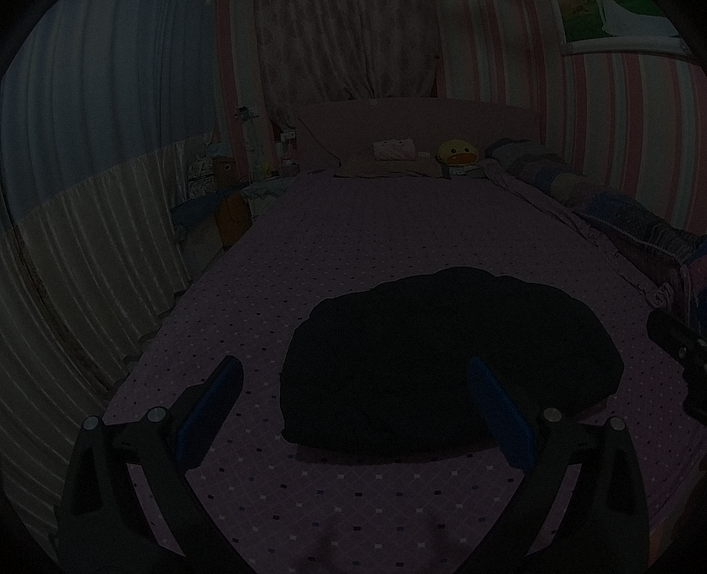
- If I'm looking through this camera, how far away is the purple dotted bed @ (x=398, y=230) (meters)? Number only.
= 0.92
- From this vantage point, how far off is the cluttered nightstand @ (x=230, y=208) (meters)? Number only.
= 1.87
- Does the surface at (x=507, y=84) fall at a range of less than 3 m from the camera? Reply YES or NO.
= YES
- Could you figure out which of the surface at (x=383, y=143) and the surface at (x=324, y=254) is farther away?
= surface at (x=383, y=143)
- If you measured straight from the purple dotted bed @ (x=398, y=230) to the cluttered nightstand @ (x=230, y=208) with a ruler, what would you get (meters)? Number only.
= 1.48
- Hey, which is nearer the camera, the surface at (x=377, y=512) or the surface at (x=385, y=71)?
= surface at (x=377, y=512)
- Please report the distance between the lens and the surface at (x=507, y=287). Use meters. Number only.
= 0.43
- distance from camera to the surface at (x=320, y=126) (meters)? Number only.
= 1.80
